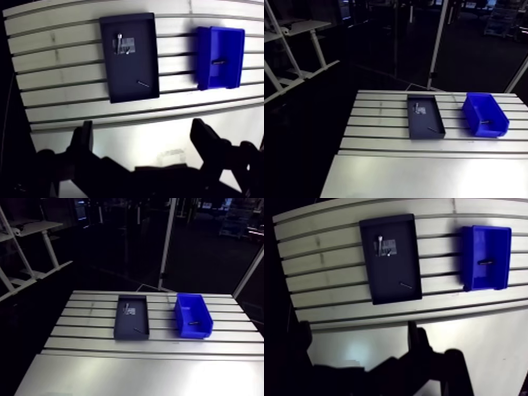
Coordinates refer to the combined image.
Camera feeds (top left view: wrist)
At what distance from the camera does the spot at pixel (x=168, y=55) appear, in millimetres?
513 millimetres

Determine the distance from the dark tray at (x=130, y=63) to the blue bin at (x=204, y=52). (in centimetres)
18.7 centimetres

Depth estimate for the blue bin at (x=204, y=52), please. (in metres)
0.473 metres

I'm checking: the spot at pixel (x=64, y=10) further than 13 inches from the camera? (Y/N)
Y

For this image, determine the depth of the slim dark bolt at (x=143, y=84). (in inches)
20.4 inches

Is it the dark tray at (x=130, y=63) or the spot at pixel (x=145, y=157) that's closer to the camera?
the dark tray at (x=130, y=63)

